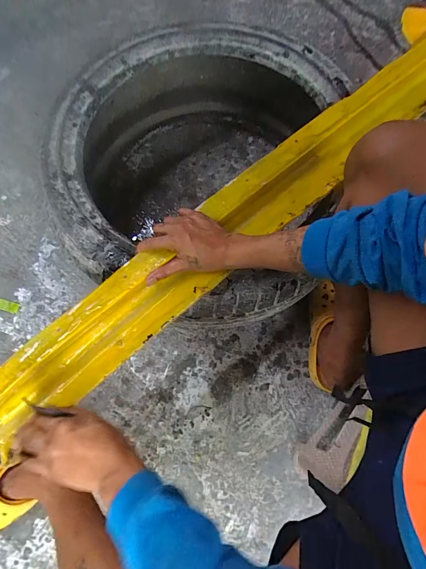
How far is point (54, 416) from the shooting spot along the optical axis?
407 millimetres

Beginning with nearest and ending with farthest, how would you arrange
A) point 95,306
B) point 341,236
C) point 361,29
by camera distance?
point 341,236 → point 95,306 → point 361,29

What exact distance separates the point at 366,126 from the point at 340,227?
362 millimetres

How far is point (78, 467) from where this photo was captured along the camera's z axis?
375mm

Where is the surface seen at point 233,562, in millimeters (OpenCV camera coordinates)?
(20, 262, 296)

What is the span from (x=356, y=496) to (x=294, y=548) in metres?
0.111

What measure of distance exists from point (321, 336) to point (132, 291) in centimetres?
41.1

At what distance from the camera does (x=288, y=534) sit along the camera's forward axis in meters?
0.430

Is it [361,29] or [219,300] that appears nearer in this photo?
[219,300]

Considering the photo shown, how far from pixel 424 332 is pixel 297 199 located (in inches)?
11.30

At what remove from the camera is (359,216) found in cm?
34.9

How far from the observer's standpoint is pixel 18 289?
2.536 feet

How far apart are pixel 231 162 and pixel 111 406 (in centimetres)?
69.6

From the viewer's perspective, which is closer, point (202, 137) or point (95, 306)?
point (95, 306)

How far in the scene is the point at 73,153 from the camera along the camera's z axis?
60.9cm

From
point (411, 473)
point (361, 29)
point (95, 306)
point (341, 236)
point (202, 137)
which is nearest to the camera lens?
point (411, 473)

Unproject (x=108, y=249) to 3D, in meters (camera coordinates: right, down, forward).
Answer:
(-0.179, -0.060, 0.536)

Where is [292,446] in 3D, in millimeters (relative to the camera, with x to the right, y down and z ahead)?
(172, 351, 679)

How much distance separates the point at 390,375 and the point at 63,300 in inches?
28.28

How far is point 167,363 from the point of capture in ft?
2.372

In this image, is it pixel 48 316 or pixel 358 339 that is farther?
pixel 48 316

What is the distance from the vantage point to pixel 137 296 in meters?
0.490

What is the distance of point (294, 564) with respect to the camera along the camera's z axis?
16.22 inches
